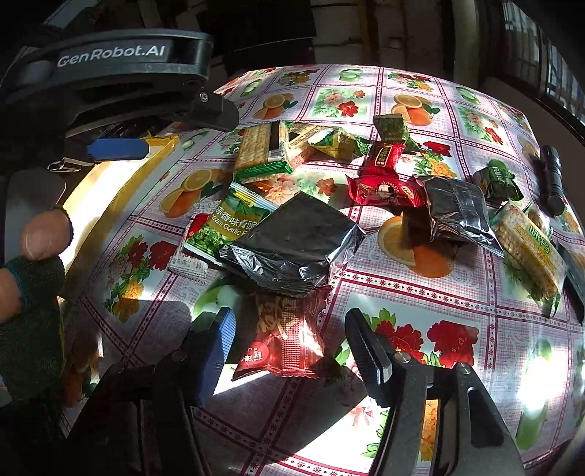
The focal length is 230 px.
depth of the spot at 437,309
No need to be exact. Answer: Its depth is about 120 millimeters.
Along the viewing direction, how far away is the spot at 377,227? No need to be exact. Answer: Close to 166 millimeters.
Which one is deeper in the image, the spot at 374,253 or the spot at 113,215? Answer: The spot at 113,215 is farther.
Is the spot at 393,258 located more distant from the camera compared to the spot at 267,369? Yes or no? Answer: Yes.
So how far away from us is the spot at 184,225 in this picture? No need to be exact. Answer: That's 208 millimeters.
